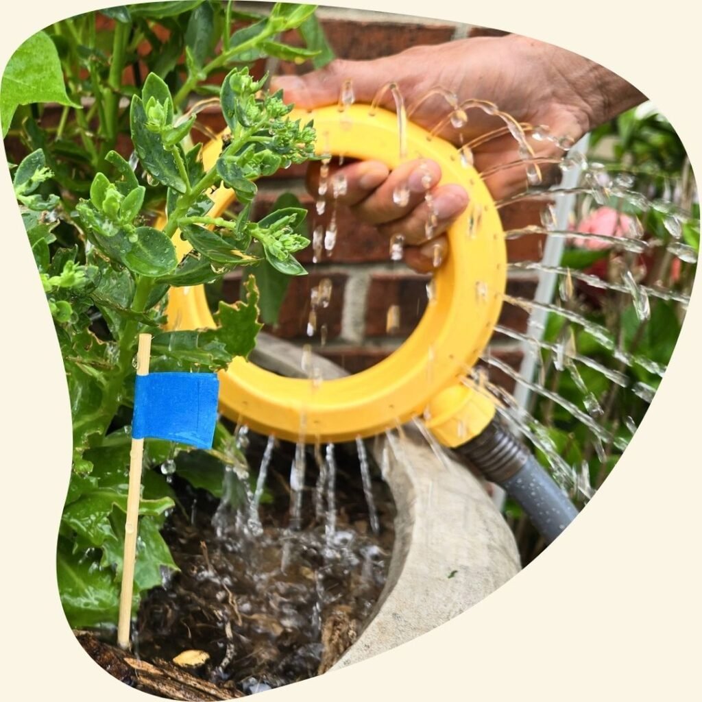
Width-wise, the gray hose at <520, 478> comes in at 0.023 metres.
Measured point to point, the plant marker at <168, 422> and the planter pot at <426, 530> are 0.178 metres apart.
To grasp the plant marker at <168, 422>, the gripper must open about 0.032 metres.
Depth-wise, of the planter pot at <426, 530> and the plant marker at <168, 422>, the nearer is the plant marker.
